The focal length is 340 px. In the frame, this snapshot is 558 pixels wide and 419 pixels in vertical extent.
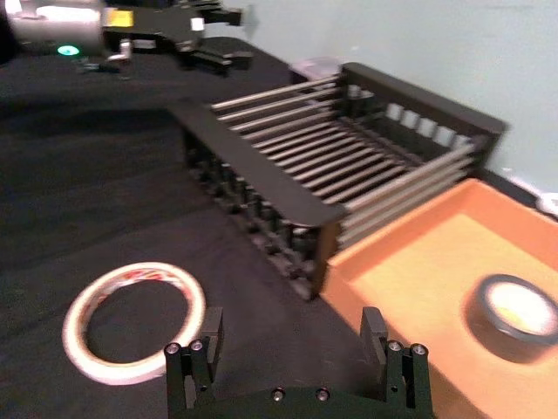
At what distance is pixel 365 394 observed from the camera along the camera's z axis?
0.718ft

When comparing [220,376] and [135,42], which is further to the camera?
[135,42]

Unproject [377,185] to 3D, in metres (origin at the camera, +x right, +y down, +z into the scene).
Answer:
(0.108, -0.032, 0.383)

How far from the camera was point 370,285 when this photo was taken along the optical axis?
28.3 centimetres

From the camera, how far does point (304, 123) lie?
45.1cm

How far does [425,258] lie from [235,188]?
188mm

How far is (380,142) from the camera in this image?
0.43 m

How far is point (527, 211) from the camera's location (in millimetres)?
309

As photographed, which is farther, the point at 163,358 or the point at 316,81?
the point at 316,81

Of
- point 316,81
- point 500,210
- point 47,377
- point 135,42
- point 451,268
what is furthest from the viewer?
point 316,81

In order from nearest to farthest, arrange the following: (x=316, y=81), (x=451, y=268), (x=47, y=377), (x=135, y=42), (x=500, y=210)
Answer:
(x=47, y=377)
(x=451, y=268)
(x=500, y=210)
(x=135, y=42)
(x=316, y=81)

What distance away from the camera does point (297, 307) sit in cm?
26.6

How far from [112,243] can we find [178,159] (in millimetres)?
148

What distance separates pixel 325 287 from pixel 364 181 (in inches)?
6.51

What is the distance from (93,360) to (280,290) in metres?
0.14

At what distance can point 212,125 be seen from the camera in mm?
299

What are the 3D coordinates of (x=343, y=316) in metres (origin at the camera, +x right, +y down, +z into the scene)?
(0.047, 0.077, 0.259)

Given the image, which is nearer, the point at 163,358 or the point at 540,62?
the point at 163,358

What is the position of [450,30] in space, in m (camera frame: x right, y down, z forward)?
(0.210, -0.227, 0.421)

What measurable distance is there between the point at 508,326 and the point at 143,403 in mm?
239

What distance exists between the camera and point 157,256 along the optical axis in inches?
11.74

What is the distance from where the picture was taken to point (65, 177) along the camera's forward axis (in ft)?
1.24

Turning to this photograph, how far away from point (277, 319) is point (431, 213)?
6.70 inches
